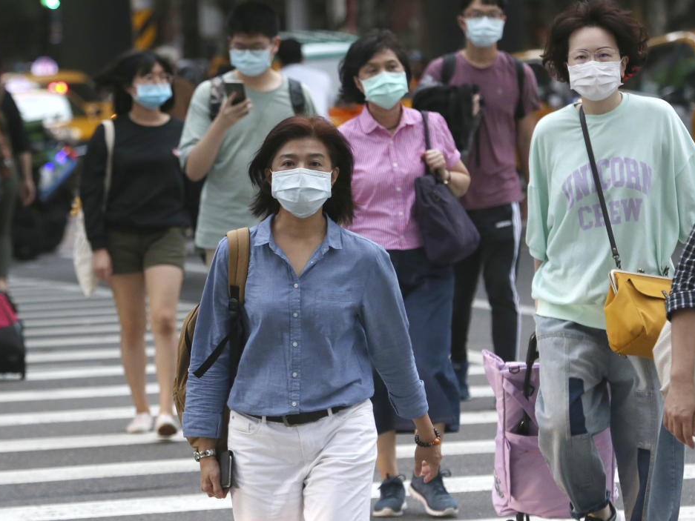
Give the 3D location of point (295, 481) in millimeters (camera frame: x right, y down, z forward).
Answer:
(-143, 610, 7508)

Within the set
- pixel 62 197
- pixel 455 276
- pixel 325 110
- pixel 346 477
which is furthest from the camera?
pixel 62 197

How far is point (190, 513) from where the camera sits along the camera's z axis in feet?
38.8

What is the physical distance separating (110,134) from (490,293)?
88.5 inches

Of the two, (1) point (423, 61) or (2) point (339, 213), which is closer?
(2) point (339, 213)

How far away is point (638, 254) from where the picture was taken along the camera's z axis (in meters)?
8.77

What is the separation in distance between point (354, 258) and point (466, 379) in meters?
8.84

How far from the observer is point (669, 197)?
888 centimetres

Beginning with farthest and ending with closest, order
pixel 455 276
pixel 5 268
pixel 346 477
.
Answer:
pixel 5 268 → pixel 455 276 → pixel 346 477

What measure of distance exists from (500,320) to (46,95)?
87.0 ft

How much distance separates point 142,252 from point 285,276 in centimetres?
674

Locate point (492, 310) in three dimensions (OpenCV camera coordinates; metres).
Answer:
(0.79, 0.27, 14.78)

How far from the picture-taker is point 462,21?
1496 cm

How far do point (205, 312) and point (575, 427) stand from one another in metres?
1.72

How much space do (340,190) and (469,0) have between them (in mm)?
7083

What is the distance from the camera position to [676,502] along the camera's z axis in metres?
8.50

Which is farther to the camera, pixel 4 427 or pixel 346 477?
pixel 4 427

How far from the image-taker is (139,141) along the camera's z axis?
1430 cm

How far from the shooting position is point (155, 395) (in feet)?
56.5

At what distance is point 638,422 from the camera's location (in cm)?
902

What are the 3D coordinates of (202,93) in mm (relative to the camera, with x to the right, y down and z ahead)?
(-685, -790, 12882)

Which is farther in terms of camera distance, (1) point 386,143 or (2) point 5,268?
(2) point 5,268

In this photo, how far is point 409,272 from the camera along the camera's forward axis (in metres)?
11.2
